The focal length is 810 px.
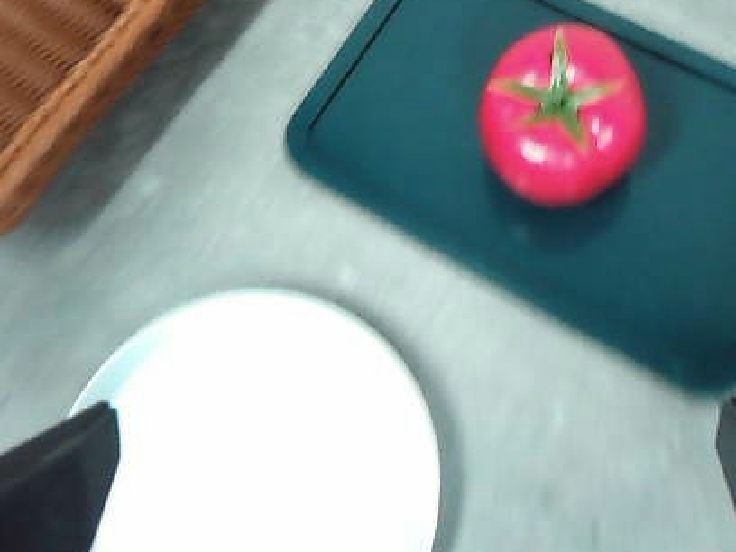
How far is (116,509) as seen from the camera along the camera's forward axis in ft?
1.334

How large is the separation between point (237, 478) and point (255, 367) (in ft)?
0.175

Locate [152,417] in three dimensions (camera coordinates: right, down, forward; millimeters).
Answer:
(-106, 70, 415)

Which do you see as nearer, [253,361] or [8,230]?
[253,361]

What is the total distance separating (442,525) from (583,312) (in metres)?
0.119

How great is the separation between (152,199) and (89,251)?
1.70 inches

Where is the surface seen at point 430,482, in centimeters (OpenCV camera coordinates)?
(2.8, 9.3, 37.3)

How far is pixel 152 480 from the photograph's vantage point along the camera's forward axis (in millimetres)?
407

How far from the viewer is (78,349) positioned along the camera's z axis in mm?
436

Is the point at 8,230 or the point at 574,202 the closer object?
the point at 574,202

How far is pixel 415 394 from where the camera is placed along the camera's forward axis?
1.250 feet

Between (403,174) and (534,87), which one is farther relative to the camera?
(403,174)

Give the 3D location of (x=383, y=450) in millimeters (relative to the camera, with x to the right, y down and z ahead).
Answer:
(7, 82, 390)

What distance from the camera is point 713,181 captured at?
395 mm

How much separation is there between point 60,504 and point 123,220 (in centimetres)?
35.8

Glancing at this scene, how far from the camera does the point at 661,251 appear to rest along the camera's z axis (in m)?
0.391

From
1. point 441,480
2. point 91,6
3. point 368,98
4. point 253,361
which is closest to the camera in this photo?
point 441,480

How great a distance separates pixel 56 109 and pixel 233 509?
0.210 metres

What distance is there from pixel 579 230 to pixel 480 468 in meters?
0.126

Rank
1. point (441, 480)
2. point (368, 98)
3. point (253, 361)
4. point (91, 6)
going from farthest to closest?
point (91, 6), point (368, 98), point (253, 361), point (441, 480)

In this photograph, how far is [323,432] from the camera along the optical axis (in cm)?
39.8

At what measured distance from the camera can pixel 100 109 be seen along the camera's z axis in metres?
0.452

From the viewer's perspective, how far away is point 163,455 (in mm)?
409
